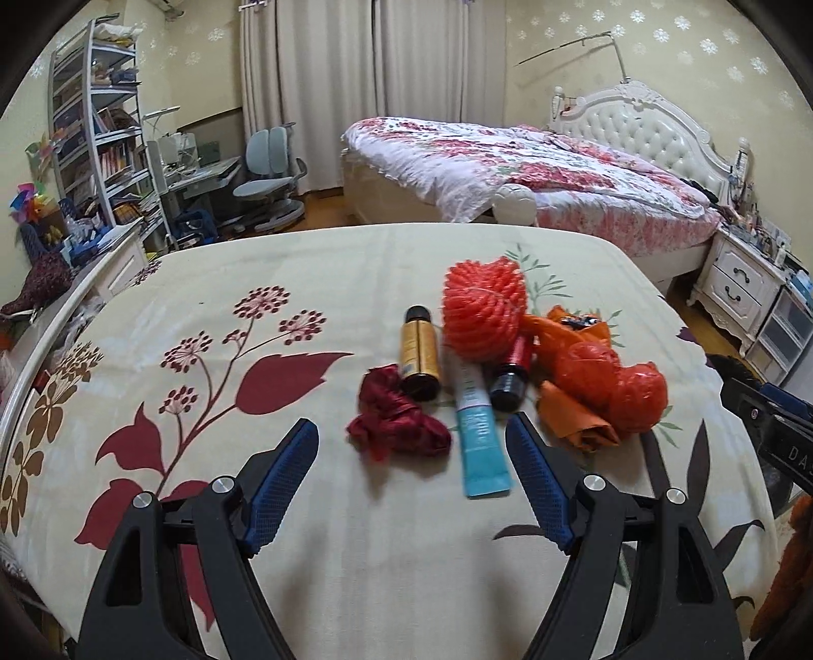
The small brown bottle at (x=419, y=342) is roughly 2 cm across.
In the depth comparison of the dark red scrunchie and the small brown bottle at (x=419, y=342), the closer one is the dark red scrunchie.
